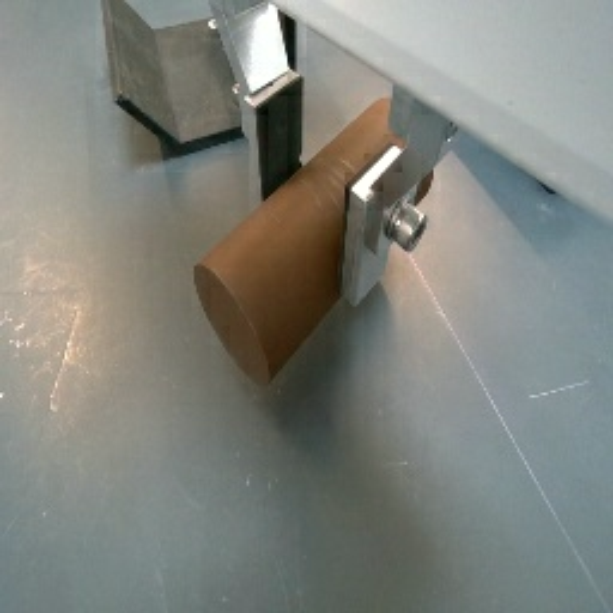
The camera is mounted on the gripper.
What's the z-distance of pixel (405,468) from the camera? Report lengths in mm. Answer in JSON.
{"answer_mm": 148}

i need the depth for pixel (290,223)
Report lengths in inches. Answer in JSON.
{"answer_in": 5}

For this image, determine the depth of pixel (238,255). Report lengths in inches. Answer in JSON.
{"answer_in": 5}

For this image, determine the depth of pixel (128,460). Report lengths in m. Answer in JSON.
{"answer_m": 0.15}

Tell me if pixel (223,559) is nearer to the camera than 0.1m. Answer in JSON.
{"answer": false}

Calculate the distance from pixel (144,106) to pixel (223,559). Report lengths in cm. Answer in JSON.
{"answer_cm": 19}

